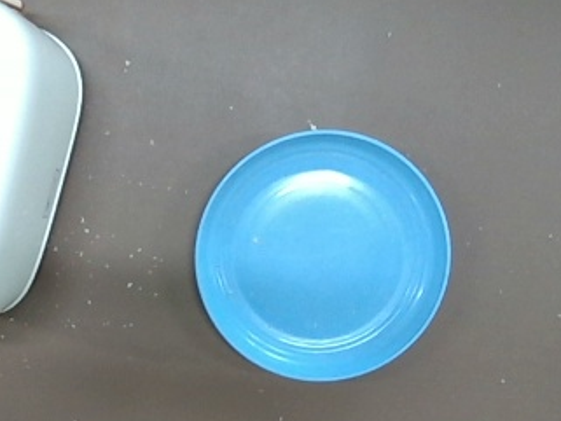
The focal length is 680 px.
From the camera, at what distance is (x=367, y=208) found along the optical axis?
554 mm

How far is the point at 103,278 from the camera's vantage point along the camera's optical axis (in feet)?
1.775

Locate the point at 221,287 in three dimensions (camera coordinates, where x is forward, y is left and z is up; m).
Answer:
(0.541, 0.048, -0.062)

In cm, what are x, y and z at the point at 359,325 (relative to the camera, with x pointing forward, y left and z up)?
(56.0, -6.2, -9.4)

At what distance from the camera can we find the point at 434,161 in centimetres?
56.7

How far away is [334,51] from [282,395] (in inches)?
11.16

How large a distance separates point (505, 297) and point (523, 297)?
0.014m

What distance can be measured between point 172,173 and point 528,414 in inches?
14.26

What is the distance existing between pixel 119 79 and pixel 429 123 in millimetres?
248

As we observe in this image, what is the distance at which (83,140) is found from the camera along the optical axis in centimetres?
53.1

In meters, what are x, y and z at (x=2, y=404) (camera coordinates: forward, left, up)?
(0.539, 0.235, -0.164)

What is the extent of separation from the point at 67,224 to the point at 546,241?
0.391 metres

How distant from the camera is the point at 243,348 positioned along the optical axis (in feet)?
1.765

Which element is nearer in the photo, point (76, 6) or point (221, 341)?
point (76, 6)

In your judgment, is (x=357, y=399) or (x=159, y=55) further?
(x=357, y=399)

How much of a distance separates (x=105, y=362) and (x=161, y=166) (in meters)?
0.170

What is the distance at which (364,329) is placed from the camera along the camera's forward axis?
0.560 m

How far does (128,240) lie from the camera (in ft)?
1.777

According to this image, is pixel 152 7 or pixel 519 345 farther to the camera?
pixel 519 345

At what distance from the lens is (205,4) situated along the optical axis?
0.535m

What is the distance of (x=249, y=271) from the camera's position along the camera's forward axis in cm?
54.7
